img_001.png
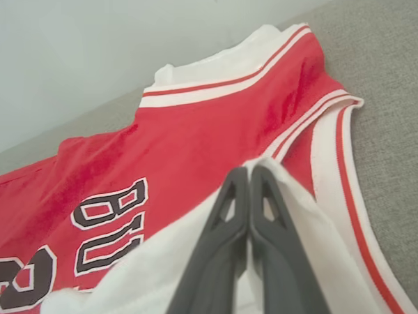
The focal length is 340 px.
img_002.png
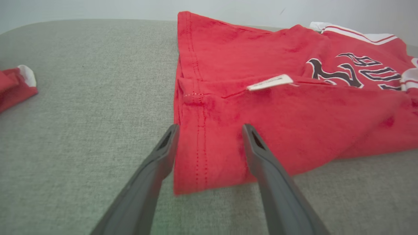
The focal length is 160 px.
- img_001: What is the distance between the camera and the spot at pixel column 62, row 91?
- approximately 60.6 centimetres
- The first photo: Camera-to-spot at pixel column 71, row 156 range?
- approximately 25.1 centimetres
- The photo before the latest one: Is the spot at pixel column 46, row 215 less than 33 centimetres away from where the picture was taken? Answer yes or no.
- yes
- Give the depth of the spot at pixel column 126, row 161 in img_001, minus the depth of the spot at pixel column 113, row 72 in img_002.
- 6.6 centimetres
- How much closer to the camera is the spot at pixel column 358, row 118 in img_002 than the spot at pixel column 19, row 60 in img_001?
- 44.8 centimetres
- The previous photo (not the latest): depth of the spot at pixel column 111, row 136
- approximately 24.6 centimetres
